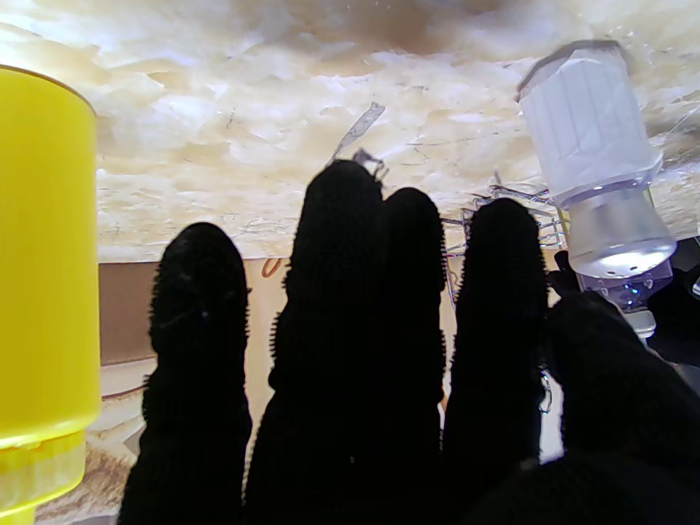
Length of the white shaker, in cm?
Approximately 9.8 cm.

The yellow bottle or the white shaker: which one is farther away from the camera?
The white shaker.

